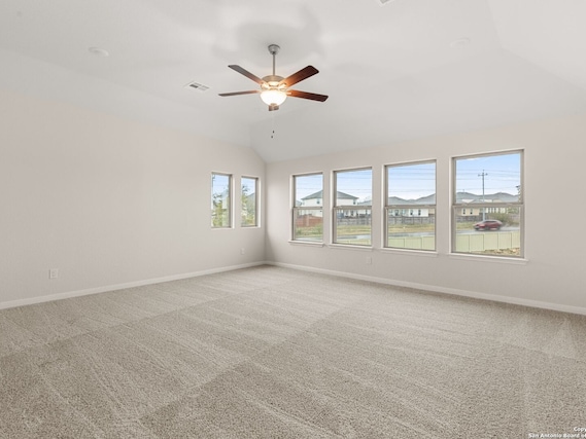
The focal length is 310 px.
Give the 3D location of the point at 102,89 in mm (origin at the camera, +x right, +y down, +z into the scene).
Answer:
(-2718, -1849, 4331)

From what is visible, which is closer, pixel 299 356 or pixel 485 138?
pixel 299 356

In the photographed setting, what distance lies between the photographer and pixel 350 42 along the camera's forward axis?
3.26 m

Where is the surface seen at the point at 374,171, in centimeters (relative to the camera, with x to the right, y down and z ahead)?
(145, -87, 554)

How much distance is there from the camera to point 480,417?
6.11 feet

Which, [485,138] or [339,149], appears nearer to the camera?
[485,138]

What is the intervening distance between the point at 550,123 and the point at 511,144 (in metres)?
0.45

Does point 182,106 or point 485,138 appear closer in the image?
point 485,138

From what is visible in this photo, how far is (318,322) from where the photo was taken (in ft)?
11.4

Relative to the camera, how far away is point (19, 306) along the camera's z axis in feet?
12.5

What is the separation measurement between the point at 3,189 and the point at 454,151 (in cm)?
610

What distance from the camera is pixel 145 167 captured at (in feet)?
16.6

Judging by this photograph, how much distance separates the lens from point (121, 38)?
10.6ft

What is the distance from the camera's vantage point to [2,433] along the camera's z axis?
1642mm

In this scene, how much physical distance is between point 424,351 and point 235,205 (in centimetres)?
474

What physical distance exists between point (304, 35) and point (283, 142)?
3.16 m

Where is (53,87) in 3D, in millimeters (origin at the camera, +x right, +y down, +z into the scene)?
(-3148, -1727, 3971)

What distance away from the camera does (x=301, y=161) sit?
6.53m

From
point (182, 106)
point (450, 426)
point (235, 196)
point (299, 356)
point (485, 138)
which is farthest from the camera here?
point (235, 196)

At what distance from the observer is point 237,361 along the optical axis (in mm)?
2536

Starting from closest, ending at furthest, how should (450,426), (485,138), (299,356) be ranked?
(450,426) → (299,356) → (485,138)

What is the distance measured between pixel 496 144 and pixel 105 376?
519 cm

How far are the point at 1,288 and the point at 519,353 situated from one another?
18.6 feet
